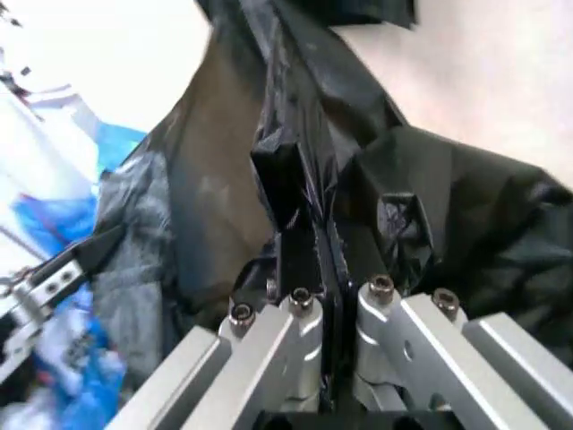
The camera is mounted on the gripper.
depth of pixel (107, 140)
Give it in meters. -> 0.639 meters
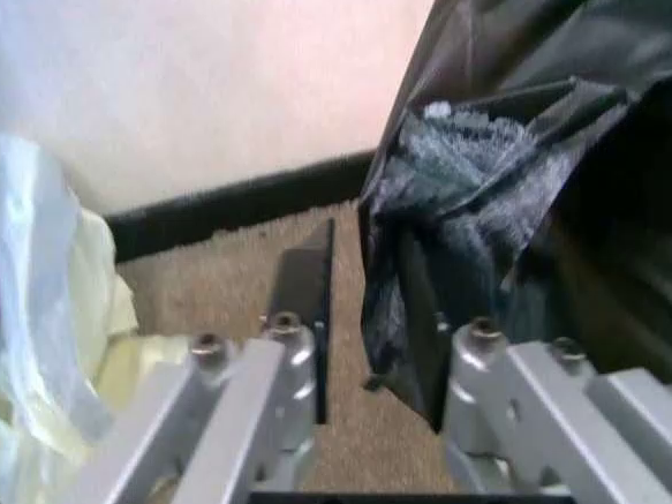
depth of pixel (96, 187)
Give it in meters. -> 0.418 meters
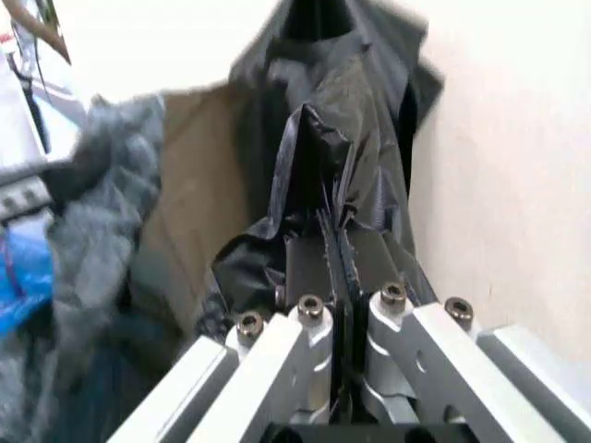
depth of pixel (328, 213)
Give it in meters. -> 0.128 meters
